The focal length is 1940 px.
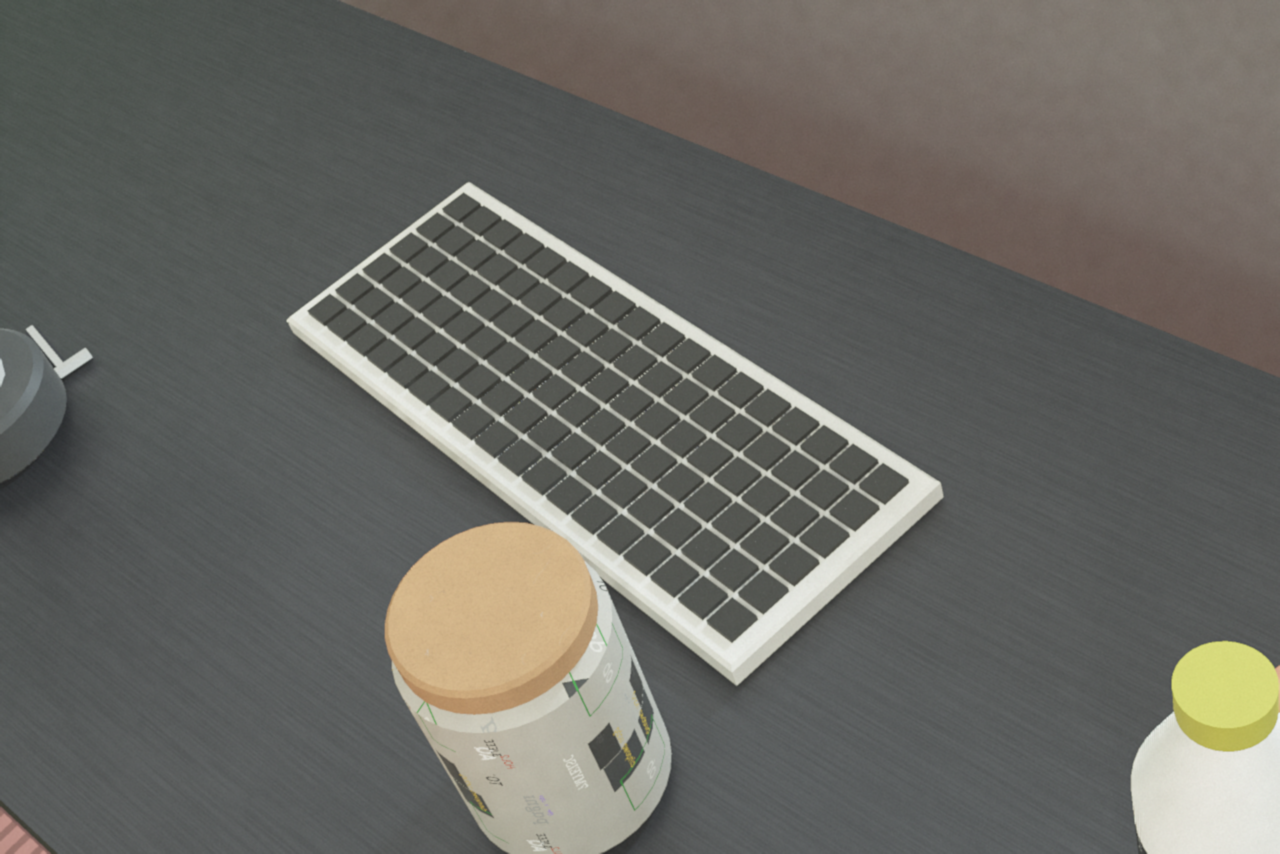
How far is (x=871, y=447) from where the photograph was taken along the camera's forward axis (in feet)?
2.899

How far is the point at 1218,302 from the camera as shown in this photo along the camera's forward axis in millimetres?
1309

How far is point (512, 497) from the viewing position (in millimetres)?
919

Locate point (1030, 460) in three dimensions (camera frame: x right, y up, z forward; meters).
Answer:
(0.176, -0.015, 0.875)

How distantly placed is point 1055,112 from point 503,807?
0.718 m

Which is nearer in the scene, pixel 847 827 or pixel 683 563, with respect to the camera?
pixel 847 827

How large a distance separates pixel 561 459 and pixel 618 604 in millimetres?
83

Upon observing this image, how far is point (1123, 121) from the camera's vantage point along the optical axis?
1249mm

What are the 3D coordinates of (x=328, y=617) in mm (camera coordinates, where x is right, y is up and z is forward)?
(-147, -90, 914)

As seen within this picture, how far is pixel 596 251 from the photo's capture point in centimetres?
103.9

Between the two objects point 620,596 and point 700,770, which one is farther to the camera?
point 620,596

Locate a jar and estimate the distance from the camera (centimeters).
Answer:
(528, 690), 70.9 centimeters

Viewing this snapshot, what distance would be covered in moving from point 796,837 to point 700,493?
177mm

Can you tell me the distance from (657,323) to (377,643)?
213 millimetres

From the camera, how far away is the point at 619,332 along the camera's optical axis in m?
0.973

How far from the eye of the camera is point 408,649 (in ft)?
2.384

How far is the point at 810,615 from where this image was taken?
0.843 meters
